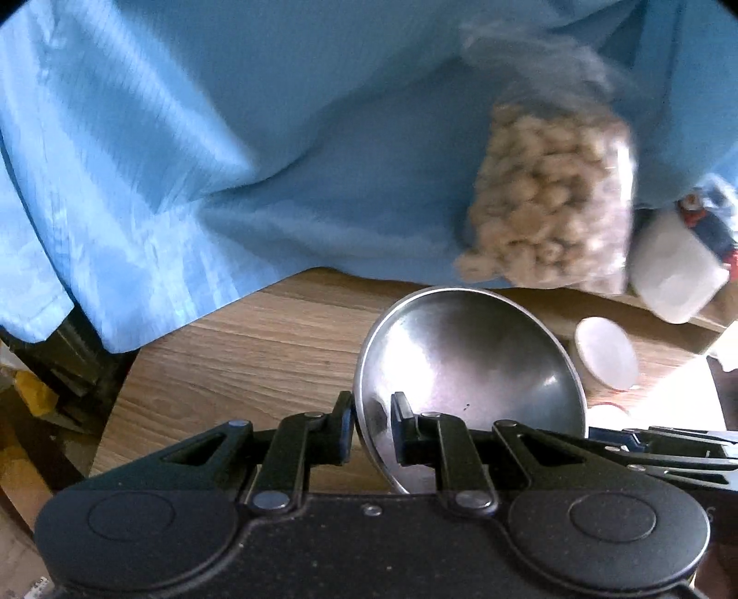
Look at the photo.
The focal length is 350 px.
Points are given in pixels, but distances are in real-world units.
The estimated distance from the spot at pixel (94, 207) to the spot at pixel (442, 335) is 0.237 m.
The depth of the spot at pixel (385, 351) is 0.158 m.
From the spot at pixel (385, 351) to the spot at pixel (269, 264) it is 0.194 m.
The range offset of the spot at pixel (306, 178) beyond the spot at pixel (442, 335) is 0.114 m.
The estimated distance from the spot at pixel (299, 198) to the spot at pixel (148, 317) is 0.167 m.
